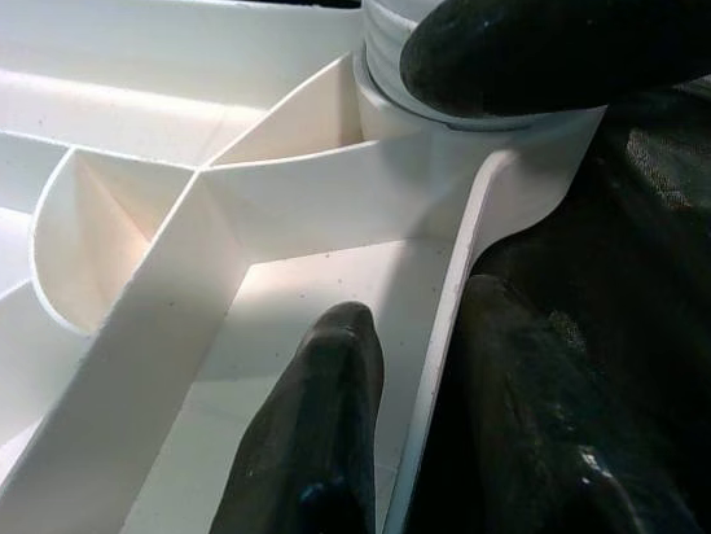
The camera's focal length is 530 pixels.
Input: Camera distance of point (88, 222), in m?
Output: 0.131 m from the camera.
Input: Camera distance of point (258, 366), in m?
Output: 0.128 m from the camera.
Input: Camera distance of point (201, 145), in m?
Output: 0.176 m from the camera.
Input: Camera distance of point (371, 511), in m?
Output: 0.067 m from the camera.
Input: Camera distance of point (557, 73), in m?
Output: 0.072 m from the camera.
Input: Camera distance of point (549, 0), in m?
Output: 0.065 m from the camera.
